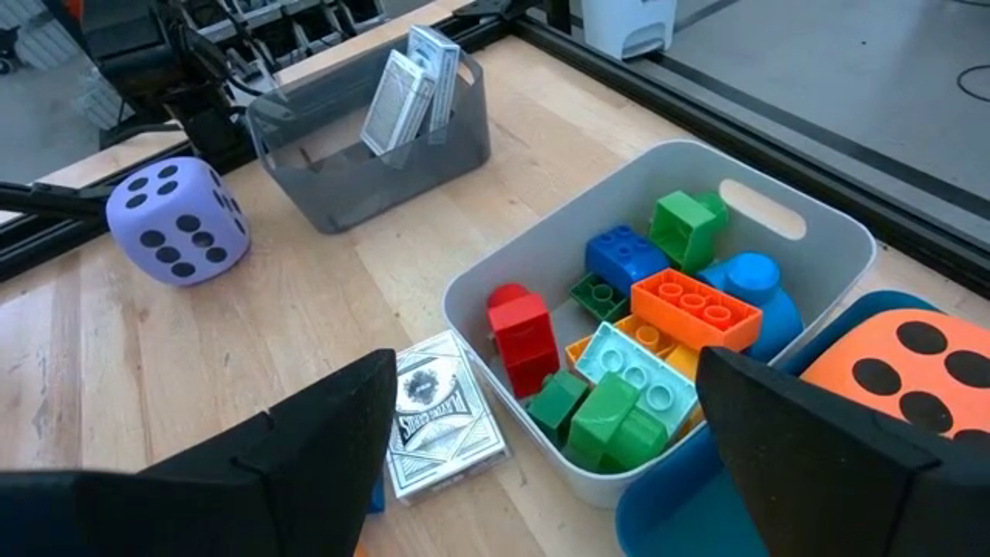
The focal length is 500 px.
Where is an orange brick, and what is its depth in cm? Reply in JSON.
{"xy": [682, 307], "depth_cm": 27.6}
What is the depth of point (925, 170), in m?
1.409
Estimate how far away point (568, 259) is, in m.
0.324
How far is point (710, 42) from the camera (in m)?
2.040
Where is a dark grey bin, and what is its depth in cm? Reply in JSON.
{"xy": [342, 183], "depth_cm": 40.5}
